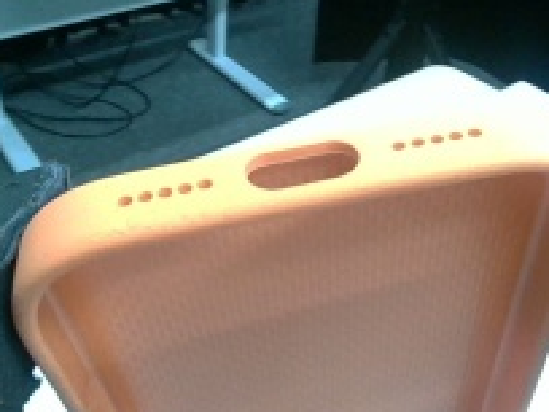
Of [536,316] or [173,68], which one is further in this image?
[173,68]

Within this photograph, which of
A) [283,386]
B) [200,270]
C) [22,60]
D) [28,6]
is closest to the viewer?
[200,270]

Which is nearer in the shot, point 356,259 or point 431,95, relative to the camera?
point 356,259

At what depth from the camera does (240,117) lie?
5.653 feet

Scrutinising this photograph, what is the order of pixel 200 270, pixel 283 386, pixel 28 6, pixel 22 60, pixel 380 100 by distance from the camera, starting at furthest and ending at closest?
pixel 22 60 > pixel 28 6 > pixel 380 100 > pixel 283 386 > pixel 200 270

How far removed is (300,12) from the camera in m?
2.313

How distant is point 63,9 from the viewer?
5.011 ft

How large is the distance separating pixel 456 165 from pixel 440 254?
0.016 m

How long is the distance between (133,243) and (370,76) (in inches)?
66.65

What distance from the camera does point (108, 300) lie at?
7.5 cm

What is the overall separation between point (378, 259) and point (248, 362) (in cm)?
2.6

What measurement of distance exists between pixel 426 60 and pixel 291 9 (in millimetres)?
848

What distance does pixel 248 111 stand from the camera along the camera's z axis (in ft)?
5.743

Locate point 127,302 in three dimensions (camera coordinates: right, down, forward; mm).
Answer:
(-19, 12, 76)

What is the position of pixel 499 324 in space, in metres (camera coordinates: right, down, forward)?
(0.034, 0.018, 0.093)

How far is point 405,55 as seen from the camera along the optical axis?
5.473 feet

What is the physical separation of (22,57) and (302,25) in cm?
102.7

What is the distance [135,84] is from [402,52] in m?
0.818

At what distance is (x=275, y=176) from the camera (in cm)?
7.3

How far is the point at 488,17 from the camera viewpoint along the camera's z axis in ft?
4.726

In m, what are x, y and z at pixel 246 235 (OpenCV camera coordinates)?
(-0.004, 0.003, 0.071)

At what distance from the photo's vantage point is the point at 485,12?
1441 millimetres

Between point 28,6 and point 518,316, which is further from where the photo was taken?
point 28,6
